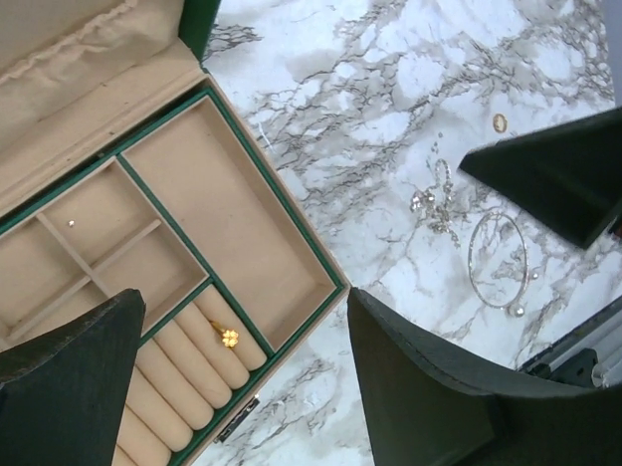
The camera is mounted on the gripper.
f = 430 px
sideways offset the box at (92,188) vs gripper
I need it in millimetres. 84 mm left.
From the tips of the fingers, how far forward along the approach axis is the box? I need it in millimetres. 89 mm more.
